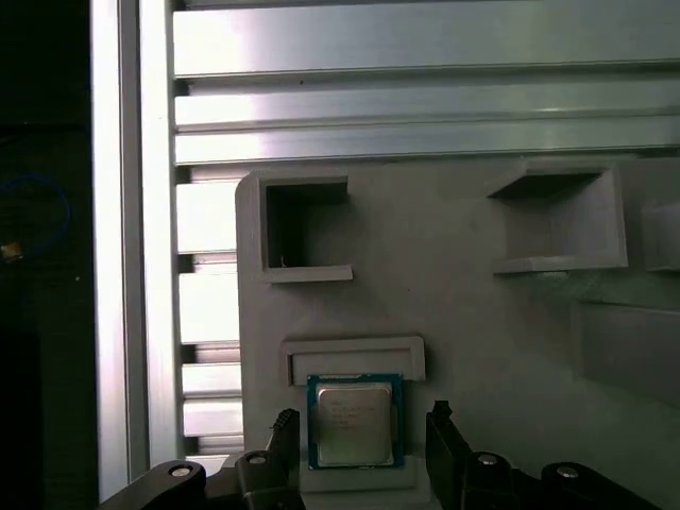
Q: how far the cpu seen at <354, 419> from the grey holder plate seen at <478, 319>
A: 67 millimeters
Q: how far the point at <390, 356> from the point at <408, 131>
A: 100 millimeters
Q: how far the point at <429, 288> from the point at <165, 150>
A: 133 millimeters
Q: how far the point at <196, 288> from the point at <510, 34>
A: 185 millimeters
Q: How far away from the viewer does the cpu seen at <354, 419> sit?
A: 164 millimeters
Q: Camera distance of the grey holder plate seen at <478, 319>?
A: 180 millimeters
